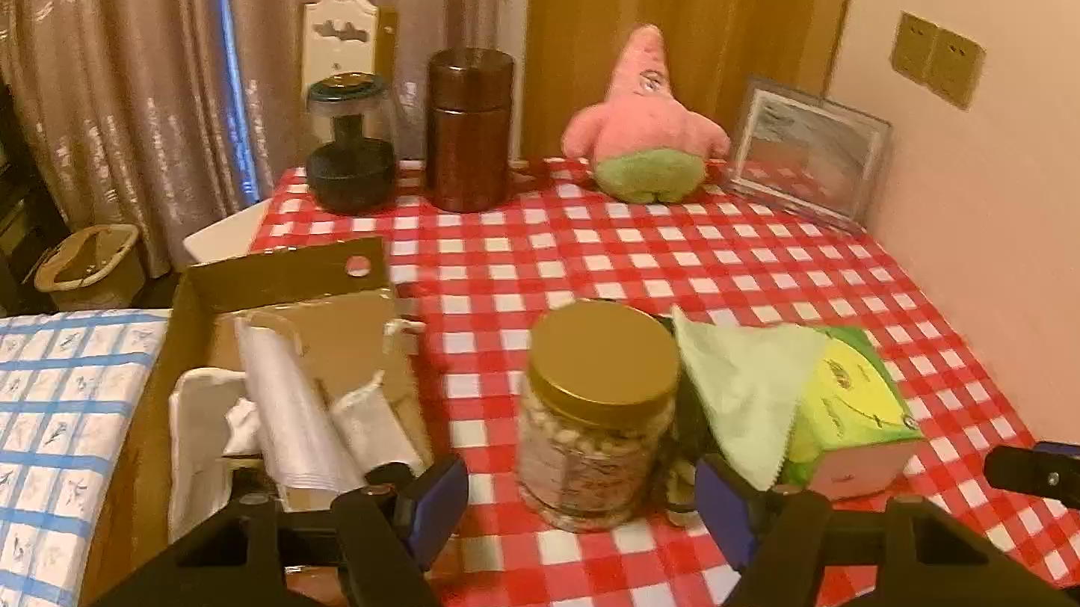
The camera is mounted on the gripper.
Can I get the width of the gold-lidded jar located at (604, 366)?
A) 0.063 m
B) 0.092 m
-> B
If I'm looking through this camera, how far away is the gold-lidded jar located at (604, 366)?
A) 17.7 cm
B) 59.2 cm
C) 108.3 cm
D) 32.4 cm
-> D
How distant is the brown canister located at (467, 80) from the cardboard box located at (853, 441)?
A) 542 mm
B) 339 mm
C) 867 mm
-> A
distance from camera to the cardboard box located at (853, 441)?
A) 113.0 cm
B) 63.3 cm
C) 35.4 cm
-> C
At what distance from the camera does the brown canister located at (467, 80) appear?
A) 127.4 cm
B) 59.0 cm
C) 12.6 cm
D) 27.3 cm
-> B
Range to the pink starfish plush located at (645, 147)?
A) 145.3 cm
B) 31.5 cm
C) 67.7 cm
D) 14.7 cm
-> C
